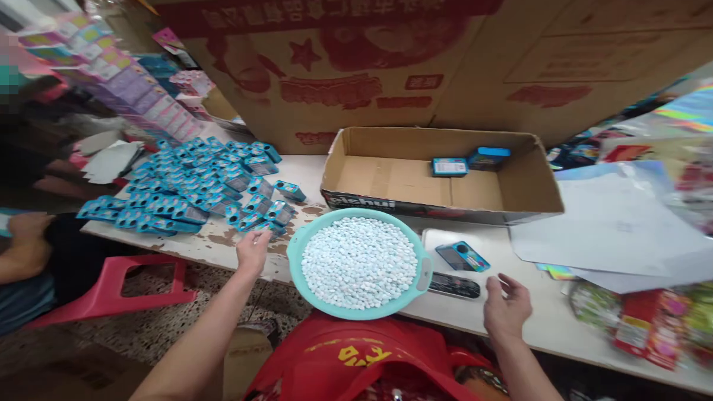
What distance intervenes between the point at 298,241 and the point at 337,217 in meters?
0.13

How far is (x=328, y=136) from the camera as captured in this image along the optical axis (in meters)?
0.61

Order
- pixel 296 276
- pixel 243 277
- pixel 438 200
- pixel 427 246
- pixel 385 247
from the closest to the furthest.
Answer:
pixel 243 277, pixel 296 276, pixel 385 247, pixel 427 246, pixel 438 200

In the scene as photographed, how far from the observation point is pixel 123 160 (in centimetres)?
81.6

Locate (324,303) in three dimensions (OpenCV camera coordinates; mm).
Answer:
(-71, 287, 393)

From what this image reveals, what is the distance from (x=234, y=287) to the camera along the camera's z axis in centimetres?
31.0

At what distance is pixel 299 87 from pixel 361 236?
0.51m

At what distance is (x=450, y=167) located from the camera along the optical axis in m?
0.64

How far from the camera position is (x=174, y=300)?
3.068 feet

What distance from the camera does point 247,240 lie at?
1.212ft

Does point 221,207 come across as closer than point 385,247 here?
No

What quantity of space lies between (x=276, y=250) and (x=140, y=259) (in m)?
0.83

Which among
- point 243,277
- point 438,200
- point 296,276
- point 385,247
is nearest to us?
point 243,277

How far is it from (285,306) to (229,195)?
0.91 metres

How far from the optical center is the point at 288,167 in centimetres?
68.9

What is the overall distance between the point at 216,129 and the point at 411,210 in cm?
95.3

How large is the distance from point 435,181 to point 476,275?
0.37 meters

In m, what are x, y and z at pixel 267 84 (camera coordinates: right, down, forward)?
(-0.206, -0.356, 0.408)

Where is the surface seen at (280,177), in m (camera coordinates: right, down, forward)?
(-0.283, -0.112, 0.661)

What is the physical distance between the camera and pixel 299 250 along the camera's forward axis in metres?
0.45

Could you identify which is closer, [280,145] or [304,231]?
[304,231]

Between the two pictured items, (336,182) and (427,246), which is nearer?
(427,246)

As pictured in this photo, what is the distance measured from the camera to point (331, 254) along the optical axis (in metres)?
0.47
